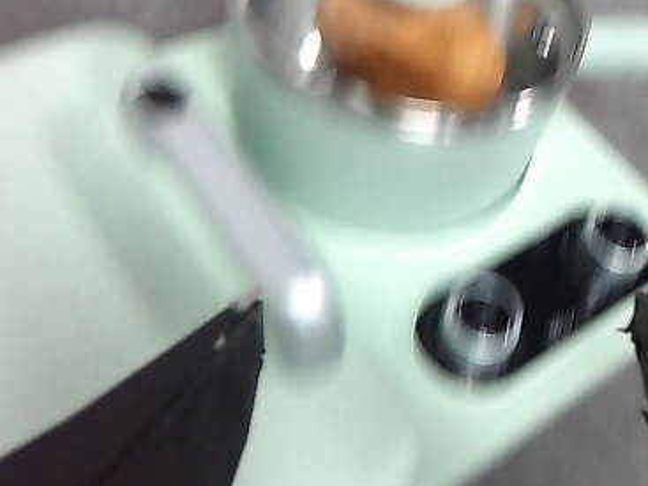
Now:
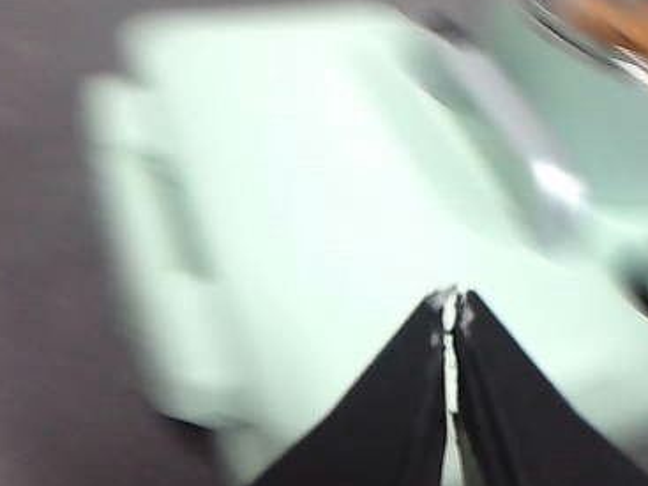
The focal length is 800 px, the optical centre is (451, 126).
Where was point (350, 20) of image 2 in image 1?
[41, 64]
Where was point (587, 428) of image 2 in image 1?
on the gripper
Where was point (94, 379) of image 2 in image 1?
out of view
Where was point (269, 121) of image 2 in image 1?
out of view
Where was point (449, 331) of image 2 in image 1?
on the gripper
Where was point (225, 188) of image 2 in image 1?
out of view
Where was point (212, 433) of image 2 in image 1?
out of view
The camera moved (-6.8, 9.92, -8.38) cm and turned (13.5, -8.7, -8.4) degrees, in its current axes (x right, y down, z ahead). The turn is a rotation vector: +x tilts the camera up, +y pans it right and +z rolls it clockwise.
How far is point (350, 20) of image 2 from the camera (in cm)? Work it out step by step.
In image 1: (41, 64)
Lens distortion: small
Without the rotation = (41, 64) rotated by (-13.5, 8.7, 8.4) degrees = (183, 204)
Shift in y = 204 − 20 = 184 px
Pixels from centre = 204 − 126 = 78 px
Depth = (focal length × move down − pixels from centre × move ahead) ÷ shift = (800 × 9.92 − 78 × (-8.38)) ÷ 184 = (7936 − (-653.64)) ÷ 184 = 8589.64 ÷ 184 = 46.7 cm
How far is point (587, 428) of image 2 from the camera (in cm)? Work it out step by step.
In image 1: it moves with the camera, so can't triangulate
Depth ≈ 8.3 cm
